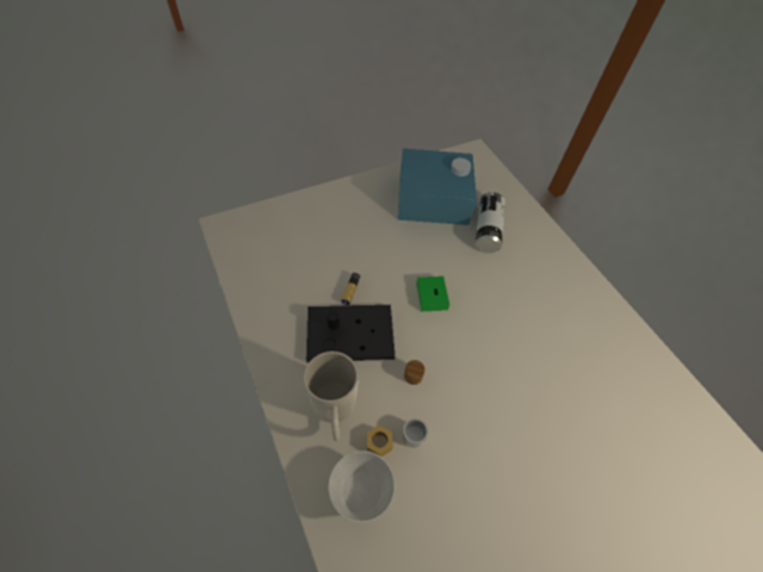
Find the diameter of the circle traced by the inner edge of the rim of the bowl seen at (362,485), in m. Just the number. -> 0.090
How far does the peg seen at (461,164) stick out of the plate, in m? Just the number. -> 0.014
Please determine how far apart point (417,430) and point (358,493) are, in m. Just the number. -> 0.130
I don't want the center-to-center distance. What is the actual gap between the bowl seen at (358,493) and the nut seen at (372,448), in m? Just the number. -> 0.018
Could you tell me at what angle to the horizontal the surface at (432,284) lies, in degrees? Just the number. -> 2
